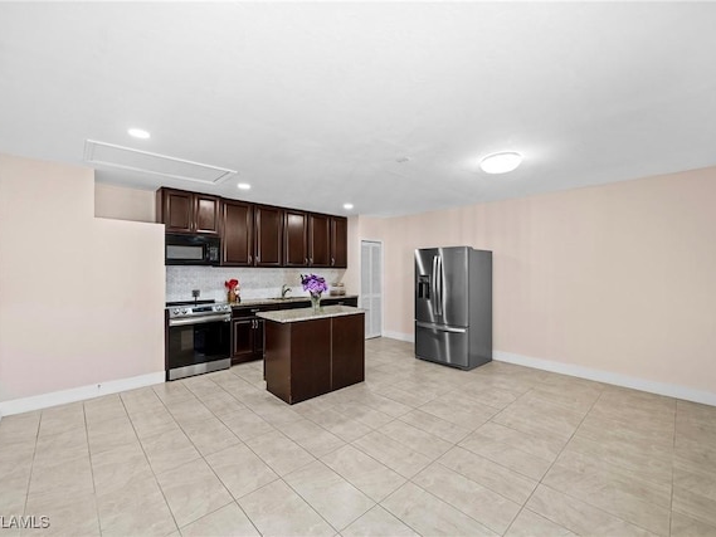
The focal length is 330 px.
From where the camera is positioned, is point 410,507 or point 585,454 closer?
point 410,507

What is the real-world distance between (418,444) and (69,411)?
336cm

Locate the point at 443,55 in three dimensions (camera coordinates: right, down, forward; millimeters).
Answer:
(438, -1082, 1685)

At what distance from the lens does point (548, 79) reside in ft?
6.14

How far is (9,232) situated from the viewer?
325 centimetres

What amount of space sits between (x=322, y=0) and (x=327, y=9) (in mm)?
51

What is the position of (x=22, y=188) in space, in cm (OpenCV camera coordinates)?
(-326, -78, 331)

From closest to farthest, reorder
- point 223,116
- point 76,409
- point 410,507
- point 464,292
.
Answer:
point 410,507 < point 223,116 < point 76,409 < point 464,292

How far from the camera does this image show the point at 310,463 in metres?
2.40

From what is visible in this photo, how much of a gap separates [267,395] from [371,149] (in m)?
2.81

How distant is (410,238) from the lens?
6338 mm

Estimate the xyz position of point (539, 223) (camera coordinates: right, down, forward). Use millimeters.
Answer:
(2559, -639, 4636)

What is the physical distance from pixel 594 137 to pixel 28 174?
17.1 feet

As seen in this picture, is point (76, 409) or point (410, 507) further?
point (76, 409)

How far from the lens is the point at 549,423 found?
2982 mm

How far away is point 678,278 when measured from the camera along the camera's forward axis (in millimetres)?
3554

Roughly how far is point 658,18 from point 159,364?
515 centimetres

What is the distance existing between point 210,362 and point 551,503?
4.04 metres

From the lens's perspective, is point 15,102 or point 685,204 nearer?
point 15,102

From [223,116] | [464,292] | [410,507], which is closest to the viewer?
[410,507]

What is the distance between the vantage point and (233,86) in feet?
6.54

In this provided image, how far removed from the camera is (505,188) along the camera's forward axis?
429 cm

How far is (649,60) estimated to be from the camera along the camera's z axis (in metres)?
1.70
